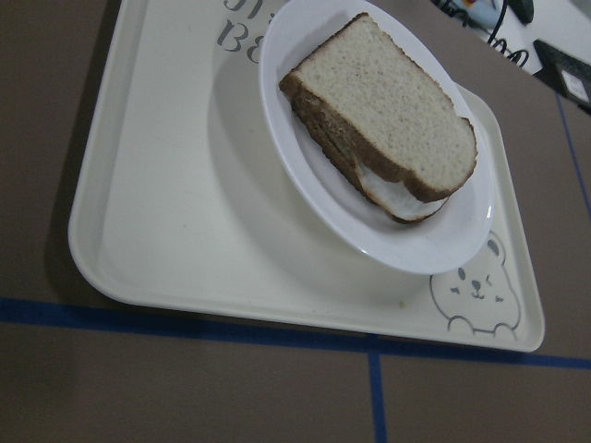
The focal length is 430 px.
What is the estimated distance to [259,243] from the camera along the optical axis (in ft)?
0.838

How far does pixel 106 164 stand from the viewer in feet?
0.746

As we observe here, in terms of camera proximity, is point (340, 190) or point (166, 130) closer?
point (166, 130)

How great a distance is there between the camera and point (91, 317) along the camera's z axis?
0.675 feet

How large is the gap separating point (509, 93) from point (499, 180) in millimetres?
120

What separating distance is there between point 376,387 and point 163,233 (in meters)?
0.154

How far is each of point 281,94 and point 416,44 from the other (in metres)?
0.134

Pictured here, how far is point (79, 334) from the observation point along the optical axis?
0.662ft

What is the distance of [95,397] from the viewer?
19.7 centimetres

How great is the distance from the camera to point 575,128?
481mm

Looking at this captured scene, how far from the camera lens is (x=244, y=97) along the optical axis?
0.945 ft

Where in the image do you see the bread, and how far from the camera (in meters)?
(379, 101), 0.283 meters

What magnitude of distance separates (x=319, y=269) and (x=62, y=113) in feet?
0.560

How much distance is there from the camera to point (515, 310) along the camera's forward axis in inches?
12.98

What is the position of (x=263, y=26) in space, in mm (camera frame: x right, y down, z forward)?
(-24, -147, 318)

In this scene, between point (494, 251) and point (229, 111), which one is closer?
point (229, 111)

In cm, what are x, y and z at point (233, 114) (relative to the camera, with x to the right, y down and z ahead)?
(-4.1, -7.1, 27.9)

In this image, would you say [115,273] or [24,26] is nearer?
[115,273]
